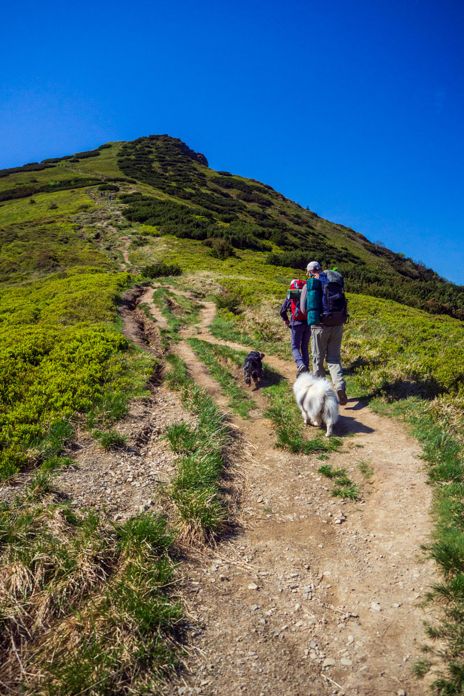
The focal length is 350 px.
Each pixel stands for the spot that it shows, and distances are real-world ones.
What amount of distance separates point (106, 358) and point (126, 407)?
2720mm

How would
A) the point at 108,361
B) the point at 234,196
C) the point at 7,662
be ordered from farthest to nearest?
the point at 234,196 → the point at 108,361 → the point at 7,662

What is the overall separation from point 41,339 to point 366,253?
56.2 metres

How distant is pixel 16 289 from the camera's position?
1838 centimetres

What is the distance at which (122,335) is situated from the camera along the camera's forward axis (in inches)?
412

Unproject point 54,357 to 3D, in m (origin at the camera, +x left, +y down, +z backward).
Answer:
(4.46, 0.24, -8.77)

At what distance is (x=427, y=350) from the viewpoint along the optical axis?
9781mm

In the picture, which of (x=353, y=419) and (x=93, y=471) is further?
(x=353, y=419)

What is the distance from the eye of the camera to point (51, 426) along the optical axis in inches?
231

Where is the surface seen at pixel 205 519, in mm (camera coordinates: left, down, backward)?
(316, 2034, -4148)

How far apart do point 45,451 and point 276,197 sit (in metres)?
78.6

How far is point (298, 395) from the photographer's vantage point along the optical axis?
649 cm

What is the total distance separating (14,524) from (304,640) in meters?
3.04

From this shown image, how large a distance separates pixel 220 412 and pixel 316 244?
1716 inches

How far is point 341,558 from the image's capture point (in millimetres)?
3826

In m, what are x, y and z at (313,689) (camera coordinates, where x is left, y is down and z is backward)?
(-0.60, 2.54, -2.61)

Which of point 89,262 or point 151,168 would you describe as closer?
point 89,262

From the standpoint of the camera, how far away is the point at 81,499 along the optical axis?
436 centimetres

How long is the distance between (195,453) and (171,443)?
1.88ft

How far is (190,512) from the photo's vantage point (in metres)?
4.23

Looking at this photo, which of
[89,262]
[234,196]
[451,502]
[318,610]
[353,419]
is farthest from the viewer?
[234,196]

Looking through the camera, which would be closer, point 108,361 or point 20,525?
point 20,525

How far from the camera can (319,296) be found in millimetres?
6719
